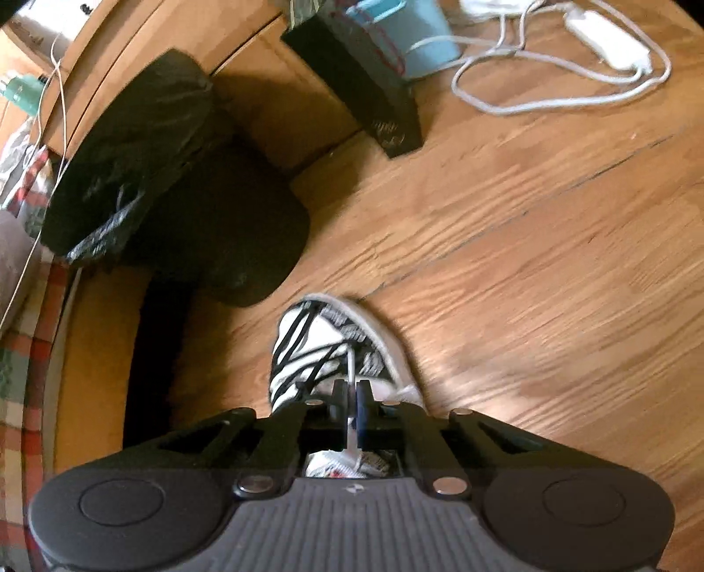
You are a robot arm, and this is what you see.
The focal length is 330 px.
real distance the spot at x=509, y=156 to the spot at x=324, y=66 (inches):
8.6
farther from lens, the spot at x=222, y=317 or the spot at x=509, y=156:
spot at x=222, y=317
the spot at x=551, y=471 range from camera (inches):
2.1
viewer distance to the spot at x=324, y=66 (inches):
10.8
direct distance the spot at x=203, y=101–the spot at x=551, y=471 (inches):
13.7
